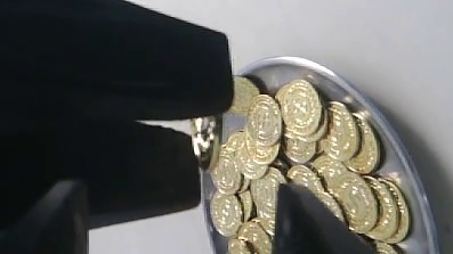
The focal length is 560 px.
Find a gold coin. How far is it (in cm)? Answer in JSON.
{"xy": [226, 212], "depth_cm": 42.6}
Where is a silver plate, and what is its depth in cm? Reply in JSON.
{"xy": [275, 71], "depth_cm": 36.8}
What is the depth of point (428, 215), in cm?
27.1
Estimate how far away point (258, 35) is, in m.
0.395
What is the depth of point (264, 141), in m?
0.383
